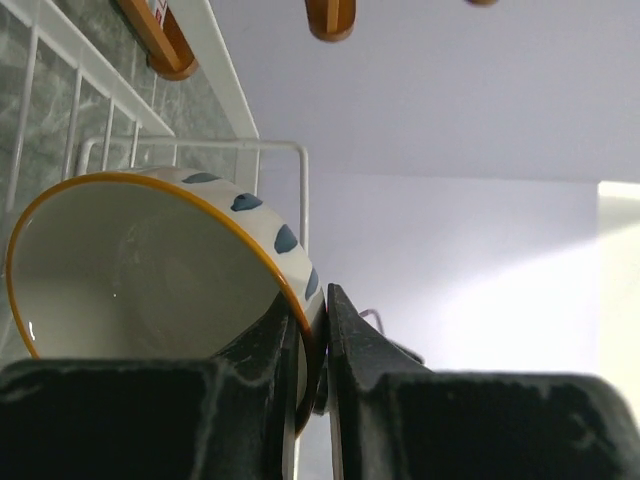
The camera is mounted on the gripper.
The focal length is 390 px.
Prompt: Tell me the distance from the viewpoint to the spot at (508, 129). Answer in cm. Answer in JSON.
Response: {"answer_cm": 75.5}

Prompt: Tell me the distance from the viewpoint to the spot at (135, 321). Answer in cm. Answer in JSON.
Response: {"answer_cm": 17.0}

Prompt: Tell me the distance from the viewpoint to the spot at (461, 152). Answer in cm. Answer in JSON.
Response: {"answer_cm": 86.6}

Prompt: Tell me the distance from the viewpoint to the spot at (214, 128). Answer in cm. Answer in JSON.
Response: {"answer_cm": 54.2}

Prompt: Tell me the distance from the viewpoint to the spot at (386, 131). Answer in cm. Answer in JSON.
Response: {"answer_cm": 80.1}

